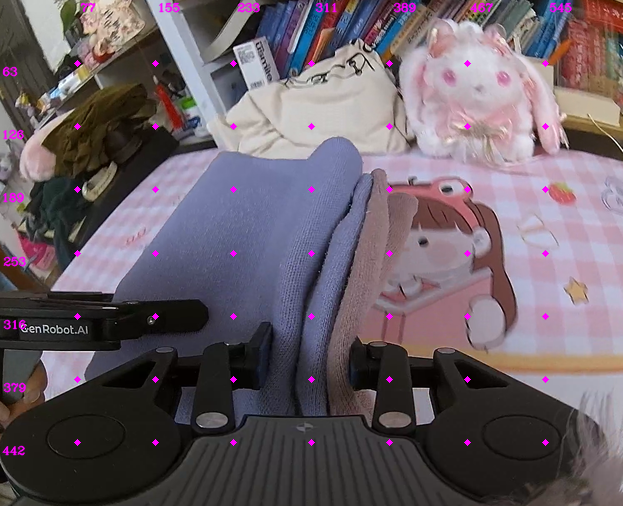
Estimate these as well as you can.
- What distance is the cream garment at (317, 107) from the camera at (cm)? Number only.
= 43.6
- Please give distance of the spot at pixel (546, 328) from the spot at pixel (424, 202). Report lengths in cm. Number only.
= 18.5
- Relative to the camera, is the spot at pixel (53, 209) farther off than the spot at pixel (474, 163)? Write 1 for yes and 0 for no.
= 1
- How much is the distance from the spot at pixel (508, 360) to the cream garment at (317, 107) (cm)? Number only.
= 41.2
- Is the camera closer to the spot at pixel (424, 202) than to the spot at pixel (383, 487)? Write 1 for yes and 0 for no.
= 0
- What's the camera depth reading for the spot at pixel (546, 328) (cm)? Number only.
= 18.7
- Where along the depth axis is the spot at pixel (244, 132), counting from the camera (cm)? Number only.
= 49.8
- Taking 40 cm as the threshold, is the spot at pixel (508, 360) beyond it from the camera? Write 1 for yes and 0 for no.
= 0
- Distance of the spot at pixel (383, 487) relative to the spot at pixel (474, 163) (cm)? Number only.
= 38.9
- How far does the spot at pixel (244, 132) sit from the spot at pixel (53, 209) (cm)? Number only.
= 48.9
